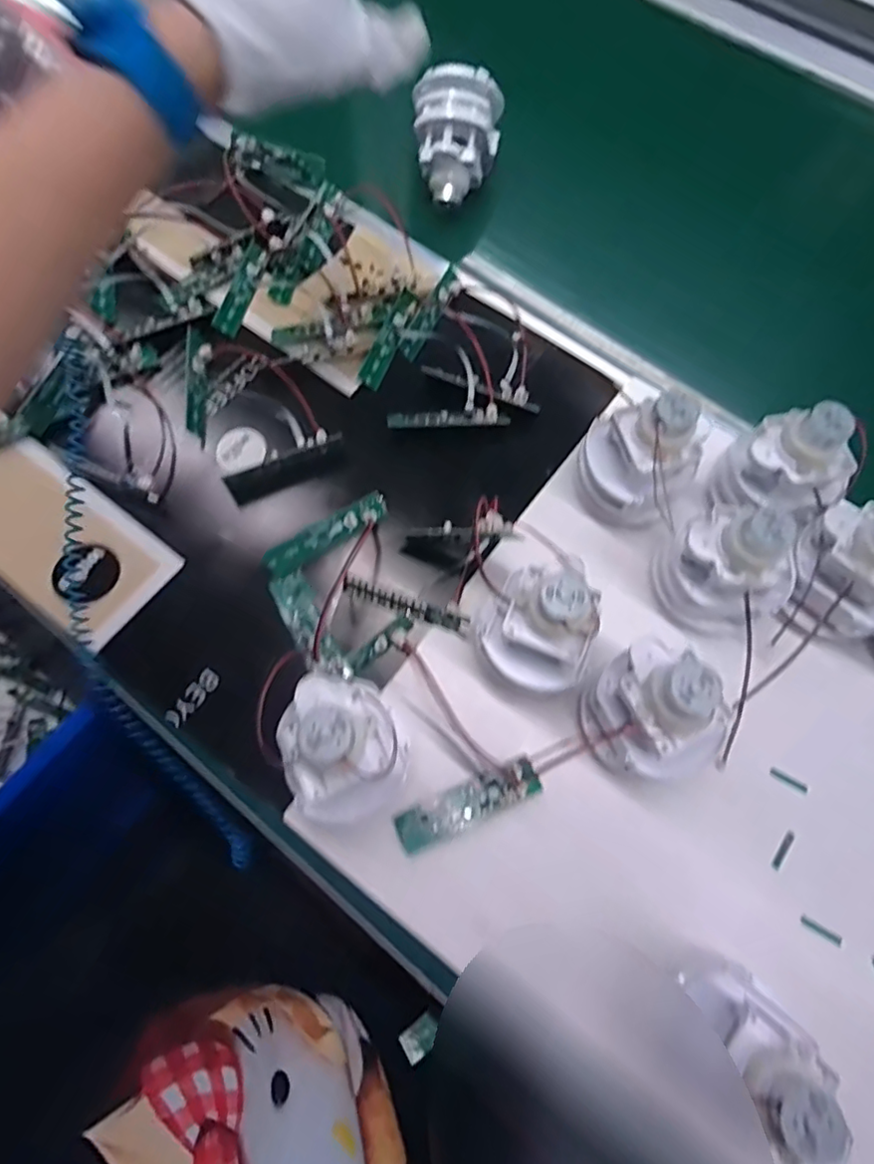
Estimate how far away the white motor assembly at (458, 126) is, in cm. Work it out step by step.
Edge pixels: (457, 62), (457, 206)
Physical size ≈ 11.0 cm
Size in the image = 206 − 62 = 144 px
Focal length ≈ 600 px
Distance = focal length × physical size / size in the image = 600 × 11.0 / 144 = 45.8 cm
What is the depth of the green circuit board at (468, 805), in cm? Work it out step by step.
Edge pixels: (397, 839), (538, 773)
Physical size ≈ 8.7 cm
Size in the image = √((538 − 397)² + (839 − 773)²) = 156 px
Distance = focal length × physical size / size in the image = 600 × 8.7 / 156 = 33.5 cm
